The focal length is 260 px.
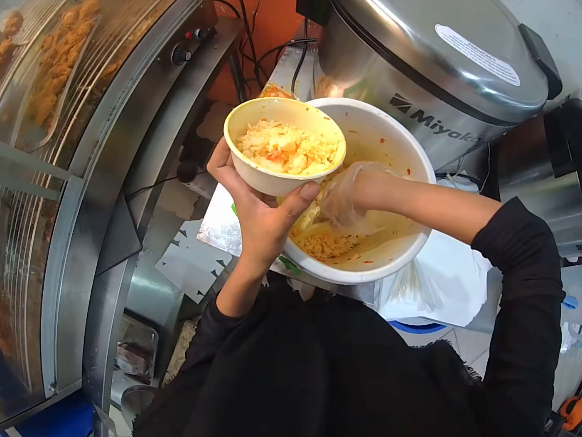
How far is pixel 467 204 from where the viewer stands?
21.2 cm

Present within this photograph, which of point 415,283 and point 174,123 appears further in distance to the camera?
point 174,123

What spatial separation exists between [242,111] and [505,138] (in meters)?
0.660

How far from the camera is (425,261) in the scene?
48.0 centimetres

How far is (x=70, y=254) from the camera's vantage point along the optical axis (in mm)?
355

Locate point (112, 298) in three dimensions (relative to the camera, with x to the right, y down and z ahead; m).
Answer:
(-0.422, 0.196, 0.478)

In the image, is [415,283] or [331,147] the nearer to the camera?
[331,147]

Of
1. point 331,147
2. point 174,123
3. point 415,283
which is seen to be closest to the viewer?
point 331,147

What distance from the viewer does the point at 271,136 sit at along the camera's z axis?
0.636ft

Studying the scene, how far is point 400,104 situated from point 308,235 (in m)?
0.250

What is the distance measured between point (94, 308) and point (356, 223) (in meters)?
0.614

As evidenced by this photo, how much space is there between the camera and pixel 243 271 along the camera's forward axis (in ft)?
0.802

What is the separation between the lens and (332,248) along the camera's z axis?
418 millimetres

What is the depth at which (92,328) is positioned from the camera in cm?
45.2

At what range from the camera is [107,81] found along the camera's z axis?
369mm

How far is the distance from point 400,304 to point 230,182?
0.441 meters

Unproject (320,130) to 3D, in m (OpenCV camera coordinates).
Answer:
(0.026, -0.078, 0.216)

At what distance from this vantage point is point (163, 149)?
515 mm

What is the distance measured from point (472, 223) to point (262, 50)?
78.3cm

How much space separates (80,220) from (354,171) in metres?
0.485

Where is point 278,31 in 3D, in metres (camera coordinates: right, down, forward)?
(-0.036, -0.589, 0.648)

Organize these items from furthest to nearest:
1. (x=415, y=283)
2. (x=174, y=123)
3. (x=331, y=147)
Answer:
(x=174, y=123) → (x=415, y=283) → (x=331, y=147)

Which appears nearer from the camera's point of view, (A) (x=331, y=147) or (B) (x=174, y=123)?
(A) (x=331, y=147)
